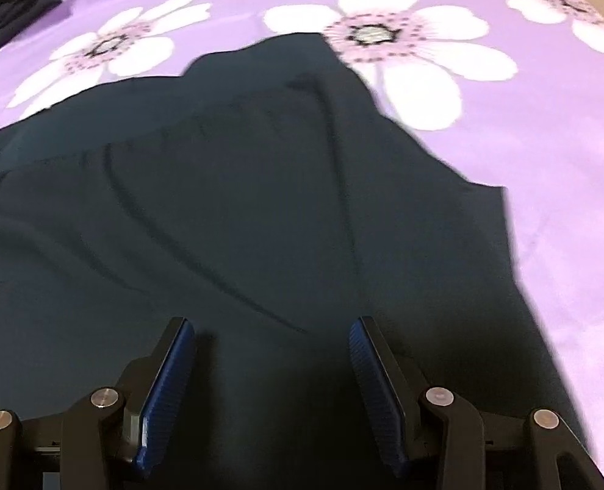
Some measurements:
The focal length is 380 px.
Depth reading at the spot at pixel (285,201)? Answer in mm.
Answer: about 153 millimeters
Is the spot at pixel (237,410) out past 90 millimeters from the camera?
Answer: yes
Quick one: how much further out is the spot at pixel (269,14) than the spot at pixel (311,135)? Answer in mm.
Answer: about 164 millimeters
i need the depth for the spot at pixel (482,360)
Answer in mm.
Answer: about 112 millimeters
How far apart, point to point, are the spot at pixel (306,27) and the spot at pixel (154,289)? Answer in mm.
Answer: about 283 millimeters
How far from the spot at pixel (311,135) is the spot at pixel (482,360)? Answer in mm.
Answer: about 120 millimeters
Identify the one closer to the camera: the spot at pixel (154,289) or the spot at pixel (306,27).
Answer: the spot at pixel (154,289)
